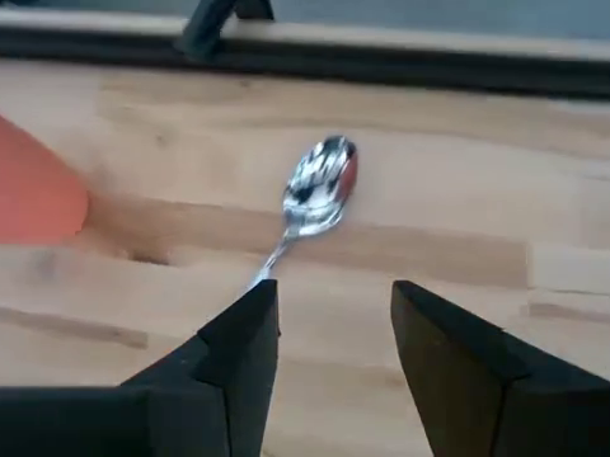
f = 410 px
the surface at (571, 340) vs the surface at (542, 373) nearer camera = the surface at (542, 373)
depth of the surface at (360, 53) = 28 centimeters
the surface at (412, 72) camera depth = 27 centimeters
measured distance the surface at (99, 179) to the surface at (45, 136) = 6 centimeters
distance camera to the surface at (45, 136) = 30 centimeters
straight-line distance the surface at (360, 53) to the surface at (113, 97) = 18 centimeters
